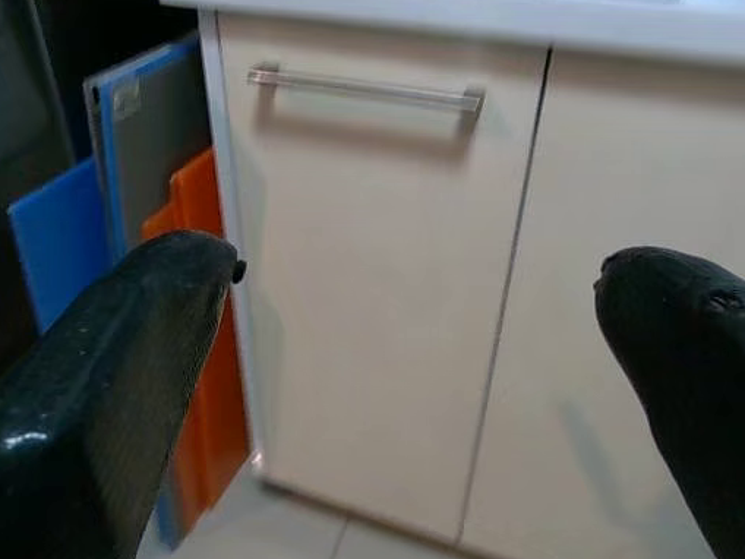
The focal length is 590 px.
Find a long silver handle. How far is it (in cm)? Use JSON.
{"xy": [264, 75], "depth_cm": 53.2}
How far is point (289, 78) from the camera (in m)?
0.527
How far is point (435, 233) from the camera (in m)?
0.562
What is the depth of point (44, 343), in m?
0.066
